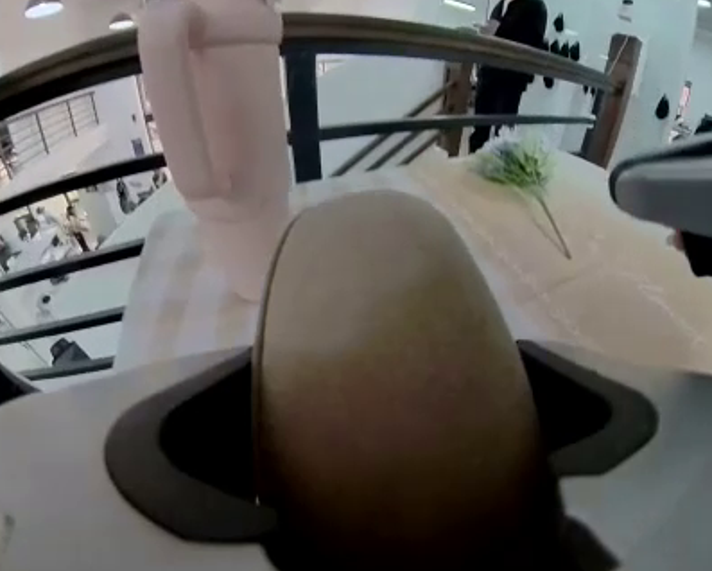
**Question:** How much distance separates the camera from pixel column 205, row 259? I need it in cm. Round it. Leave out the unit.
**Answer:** 31

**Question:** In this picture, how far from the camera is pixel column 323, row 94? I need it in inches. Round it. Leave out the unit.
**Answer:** 67

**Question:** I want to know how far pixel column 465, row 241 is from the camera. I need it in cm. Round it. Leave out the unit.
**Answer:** 32

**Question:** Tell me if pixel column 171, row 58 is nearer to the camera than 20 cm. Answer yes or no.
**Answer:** yes

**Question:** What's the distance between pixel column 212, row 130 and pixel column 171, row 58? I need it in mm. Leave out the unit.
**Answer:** 51

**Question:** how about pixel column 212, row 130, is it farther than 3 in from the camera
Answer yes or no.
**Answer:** yes

